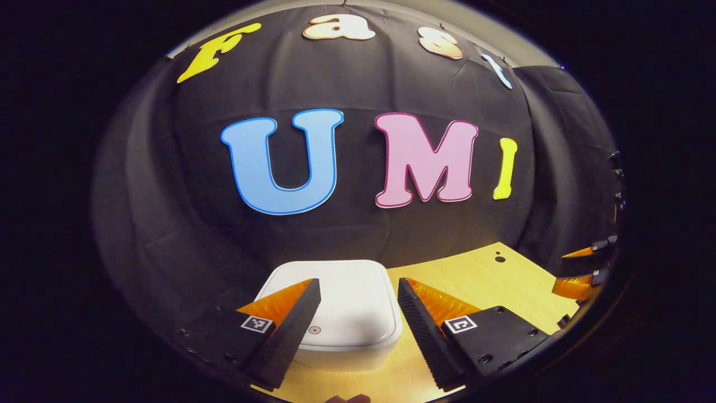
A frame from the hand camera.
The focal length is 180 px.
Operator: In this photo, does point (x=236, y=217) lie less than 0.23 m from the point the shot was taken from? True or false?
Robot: False.
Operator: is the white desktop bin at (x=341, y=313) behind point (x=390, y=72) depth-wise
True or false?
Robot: False.
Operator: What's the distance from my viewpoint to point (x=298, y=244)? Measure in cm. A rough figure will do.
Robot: 55 cm.
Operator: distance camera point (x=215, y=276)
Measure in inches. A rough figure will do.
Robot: 20 in.
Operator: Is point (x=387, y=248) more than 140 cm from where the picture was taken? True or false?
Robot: False.
